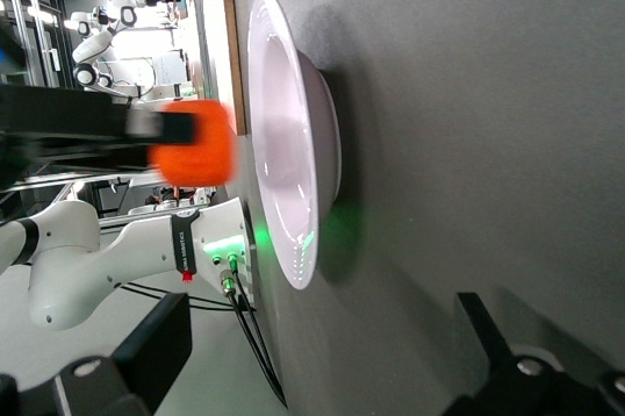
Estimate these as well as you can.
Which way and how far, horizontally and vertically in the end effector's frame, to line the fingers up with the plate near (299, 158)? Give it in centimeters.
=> 2 centimeters to the left, 3 centimeters up
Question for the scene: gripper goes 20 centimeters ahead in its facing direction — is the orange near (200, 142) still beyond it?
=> no
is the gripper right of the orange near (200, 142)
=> yes
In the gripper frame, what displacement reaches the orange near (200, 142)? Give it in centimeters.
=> 8 centimeters to the left, 5 centimeters up, 14 centimeters forward
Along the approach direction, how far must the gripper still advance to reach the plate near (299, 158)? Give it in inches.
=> around 8 inches
